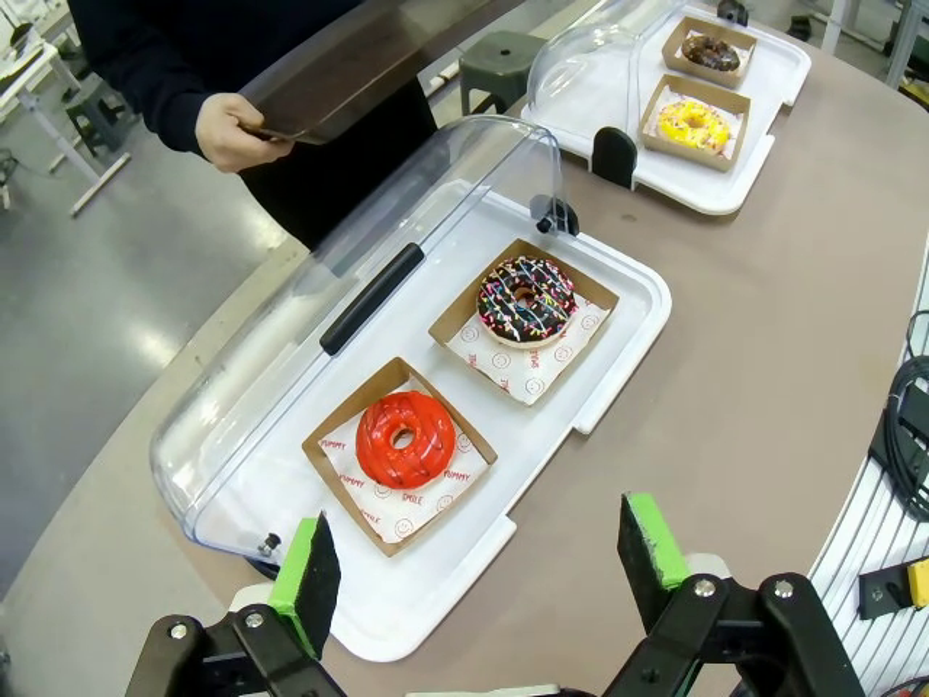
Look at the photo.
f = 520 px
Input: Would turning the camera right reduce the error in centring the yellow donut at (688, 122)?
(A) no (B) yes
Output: B
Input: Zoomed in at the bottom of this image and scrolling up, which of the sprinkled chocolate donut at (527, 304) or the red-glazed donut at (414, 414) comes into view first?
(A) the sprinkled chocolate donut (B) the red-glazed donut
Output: B
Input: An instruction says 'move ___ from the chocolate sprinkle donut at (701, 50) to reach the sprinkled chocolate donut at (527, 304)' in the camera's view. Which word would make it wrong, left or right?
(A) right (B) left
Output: A
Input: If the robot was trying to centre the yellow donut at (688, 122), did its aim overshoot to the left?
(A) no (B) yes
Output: B
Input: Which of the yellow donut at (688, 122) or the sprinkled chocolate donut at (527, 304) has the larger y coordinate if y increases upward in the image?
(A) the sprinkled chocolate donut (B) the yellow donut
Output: B
